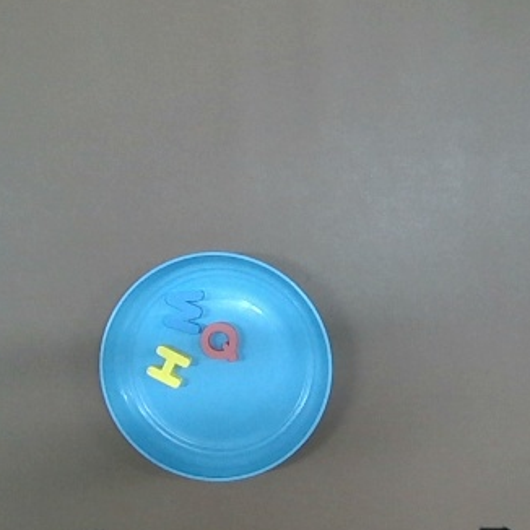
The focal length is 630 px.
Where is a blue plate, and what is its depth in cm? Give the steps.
Location: (215, 360)
Opposite edges: (134, 285), (297, 448)
Size in pixels = sqrt((297 - 134)**2 + (448 - 285)**2) = 231 px
Physical size ~ 19.7 cm
Depth = focal length * physical size / size in pixels = 630 * 19.7 / 231 = 53.7 cm
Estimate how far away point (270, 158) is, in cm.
54.5
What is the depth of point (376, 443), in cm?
56.6
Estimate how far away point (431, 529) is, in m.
0.573
